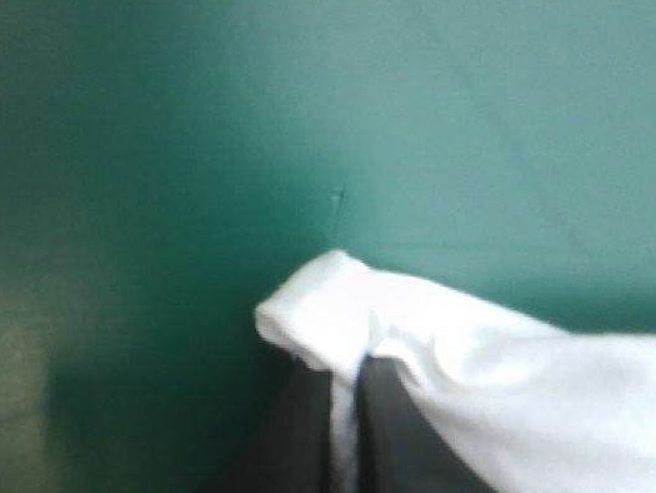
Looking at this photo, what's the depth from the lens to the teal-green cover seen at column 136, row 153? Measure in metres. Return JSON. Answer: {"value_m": 0.114}
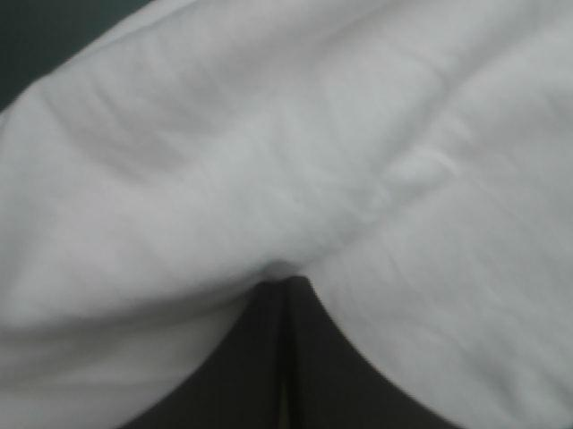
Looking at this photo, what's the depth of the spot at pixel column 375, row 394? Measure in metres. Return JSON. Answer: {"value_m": 0.067}
